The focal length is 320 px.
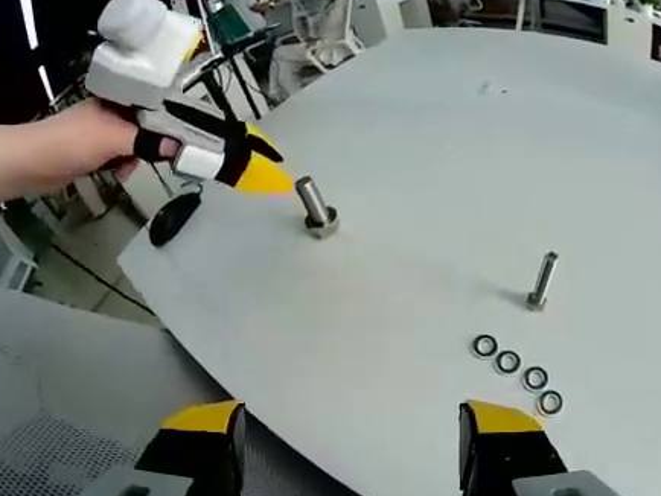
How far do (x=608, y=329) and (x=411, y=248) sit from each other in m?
0.196

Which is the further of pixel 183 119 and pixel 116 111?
pixel 183 119

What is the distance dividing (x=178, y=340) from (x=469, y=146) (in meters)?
0.426

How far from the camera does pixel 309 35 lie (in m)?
2.136

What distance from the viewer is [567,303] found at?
0.206 m

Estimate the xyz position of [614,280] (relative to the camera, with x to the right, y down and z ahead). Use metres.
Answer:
(0.246, 0.024, 0.197)

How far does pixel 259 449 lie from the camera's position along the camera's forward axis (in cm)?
21.7

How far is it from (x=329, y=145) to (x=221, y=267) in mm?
252

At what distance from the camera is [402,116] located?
485 mm

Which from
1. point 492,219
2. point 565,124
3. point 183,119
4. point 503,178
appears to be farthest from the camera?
point 565,124

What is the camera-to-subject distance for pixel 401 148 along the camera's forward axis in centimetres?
42.1

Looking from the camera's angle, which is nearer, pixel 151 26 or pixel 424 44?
pixel 151 26

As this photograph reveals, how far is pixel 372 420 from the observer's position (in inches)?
8.06

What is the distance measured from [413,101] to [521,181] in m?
0.287

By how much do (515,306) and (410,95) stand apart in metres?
0.455

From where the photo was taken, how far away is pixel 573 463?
0.129 meters

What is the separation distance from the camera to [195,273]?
15.29 inches

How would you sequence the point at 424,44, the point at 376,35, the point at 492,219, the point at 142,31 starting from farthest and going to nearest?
the point at 376,35 > the point at 424,44 > the point at 492,219 > the point at 142,31

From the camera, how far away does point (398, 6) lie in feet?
10.031

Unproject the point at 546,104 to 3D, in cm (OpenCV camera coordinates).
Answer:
(34.7, -24.1, 40.1)

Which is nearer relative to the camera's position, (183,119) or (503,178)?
(183,119)

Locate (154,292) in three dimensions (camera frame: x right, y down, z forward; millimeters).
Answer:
(-243, 59, 394)
